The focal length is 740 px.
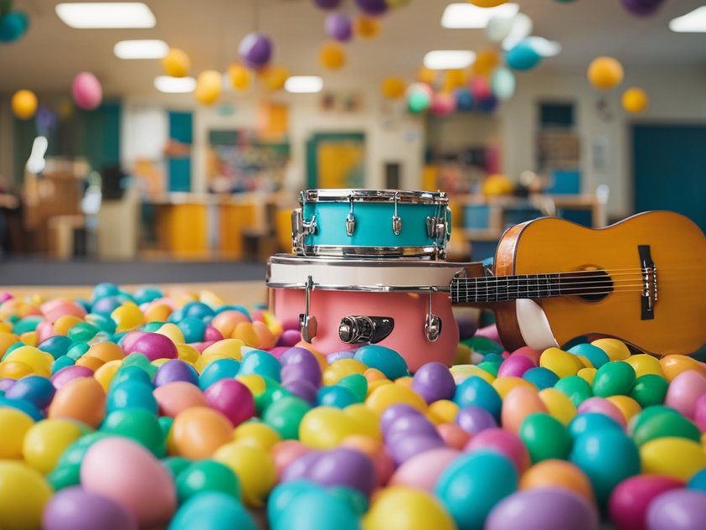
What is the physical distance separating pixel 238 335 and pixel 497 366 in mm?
638

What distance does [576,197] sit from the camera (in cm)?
1005

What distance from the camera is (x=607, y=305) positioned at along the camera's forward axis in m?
1.92

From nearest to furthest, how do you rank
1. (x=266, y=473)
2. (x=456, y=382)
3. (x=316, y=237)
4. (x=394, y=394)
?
(x=266, y=473), (x=394, y=394), (x=456, y=382), (x=316, y=237)

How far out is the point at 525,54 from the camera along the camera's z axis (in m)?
6.11

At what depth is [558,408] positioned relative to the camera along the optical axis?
129cm

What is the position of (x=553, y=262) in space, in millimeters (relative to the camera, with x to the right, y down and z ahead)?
(502, -9, 1911)

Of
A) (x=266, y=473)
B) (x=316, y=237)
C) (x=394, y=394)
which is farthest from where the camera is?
(x=316, y=237)

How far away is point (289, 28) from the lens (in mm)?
7579

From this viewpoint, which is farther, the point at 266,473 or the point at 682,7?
the point at 682,7

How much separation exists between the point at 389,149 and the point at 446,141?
0.88 meters

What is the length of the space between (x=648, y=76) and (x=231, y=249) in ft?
20.3

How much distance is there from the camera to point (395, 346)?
181cm

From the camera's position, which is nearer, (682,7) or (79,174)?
(682,7)

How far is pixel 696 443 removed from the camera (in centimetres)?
113

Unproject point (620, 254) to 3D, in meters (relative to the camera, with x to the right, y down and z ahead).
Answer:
(0.68, -0.03, 1.96)

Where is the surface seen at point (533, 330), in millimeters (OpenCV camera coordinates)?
(440, 160, 1874)

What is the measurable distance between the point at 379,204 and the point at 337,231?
13 centimetres

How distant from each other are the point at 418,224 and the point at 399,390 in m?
0.69

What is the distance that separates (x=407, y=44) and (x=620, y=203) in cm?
420

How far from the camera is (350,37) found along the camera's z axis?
19.3 feet

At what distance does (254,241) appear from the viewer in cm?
946

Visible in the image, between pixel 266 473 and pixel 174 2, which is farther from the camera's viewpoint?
pixel 174 2
